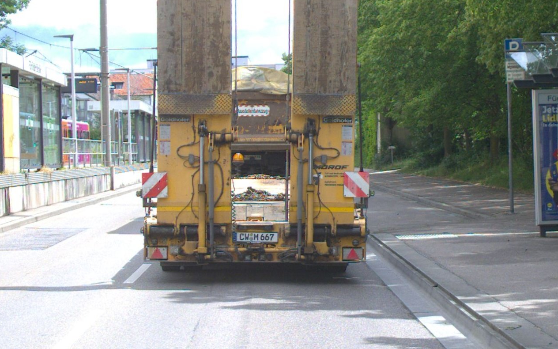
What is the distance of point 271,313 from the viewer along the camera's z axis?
1429 centimetres

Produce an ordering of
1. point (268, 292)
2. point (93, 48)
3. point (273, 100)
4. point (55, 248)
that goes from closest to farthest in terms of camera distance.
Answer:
point (268, 292), point (55, 248), point (273, 100), point (93, 48)

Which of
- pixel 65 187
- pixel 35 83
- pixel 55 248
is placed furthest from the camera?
pixel 65 187

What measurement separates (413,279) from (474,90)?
99.9 ft

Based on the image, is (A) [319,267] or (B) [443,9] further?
(B) [443,9]

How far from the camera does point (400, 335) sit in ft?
41.8

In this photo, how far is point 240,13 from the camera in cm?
1640

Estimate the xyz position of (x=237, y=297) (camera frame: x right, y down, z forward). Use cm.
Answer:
(-44, 129, 1592)

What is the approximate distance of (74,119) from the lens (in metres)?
41.6

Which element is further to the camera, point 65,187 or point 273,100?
point 65,187

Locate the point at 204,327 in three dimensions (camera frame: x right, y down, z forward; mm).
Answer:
(-652, 1319, 13131)

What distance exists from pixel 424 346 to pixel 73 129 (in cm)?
3043

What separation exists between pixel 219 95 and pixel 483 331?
5167 mm

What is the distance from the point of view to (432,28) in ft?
118

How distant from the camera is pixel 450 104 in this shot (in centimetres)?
4681

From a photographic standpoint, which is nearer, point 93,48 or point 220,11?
point 220,11

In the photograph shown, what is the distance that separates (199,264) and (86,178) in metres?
26.8

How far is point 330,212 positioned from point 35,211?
59.1 feet

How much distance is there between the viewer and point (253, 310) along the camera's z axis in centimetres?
1448

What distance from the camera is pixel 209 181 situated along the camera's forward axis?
1655 centimetres

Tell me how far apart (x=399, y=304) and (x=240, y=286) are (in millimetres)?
2422

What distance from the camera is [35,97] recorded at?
1364 inches

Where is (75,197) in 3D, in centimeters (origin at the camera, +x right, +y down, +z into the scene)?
(-546, 60, 4051)
